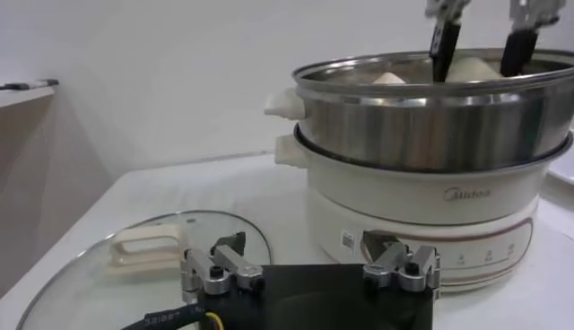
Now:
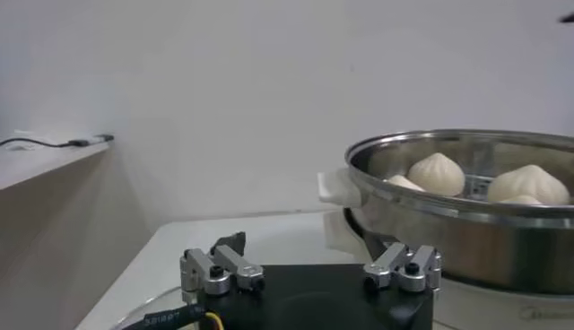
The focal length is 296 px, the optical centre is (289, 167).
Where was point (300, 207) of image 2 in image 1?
[264, 149]
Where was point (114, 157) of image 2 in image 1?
[62, 103]
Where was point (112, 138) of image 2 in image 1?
[57, 83]
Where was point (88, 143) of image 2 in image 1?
[28, 87]
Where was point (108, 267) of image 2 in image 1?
[71, 221]
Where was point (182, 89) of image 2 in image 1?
[129, 25]
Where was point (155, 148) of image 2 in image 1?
[106, 92]
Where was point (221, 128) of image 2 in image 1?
[176, 68]
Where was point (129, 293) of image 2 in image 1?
[88, 232]
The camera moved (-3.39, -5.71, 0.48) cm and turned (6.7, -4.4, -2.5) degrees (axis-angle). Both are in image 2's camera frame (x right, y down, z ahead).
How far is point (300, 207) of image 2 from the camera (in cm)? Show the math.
Match in image 1: (264, 149)
Lens distortion: small
Without the rotation = (264, 149) rotated by (-6.7, 4.4, 2.5) degrees = (287, 183)
Disparity in y = 183 - 207 = -24 px
Pixels from centre = 183 - 167 = 16 px
Depth = (focal length × move down - pixels from centre × move ahead) / disparity = (296 × (-5.71) - 16 × 0.48) / (-24) = (-1690.16 - 7.68) / (-24) = -1697.84 / (-24) = 70.7 cm
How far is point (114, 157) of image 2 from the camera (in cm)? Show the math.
Match in image 1: (62, 103)
Lens distortion: small
Without the rotation = (62, 103) rotated by (-6.7, 4.4, 2.5) degrees = (102, 132)
Disparity in y = 132 - 157 = -25 px
Pixels from centre = 132 - 167 = -35 px
Depth = (focal length × move down - pixels from centre × move ahead) / disparity = (296 × (-5.71) - (-35) × 0.48) / (-25) = (-1690.16 - (-16.8)) / (-25) = -1673.36 / (-25) = 66.9 cm
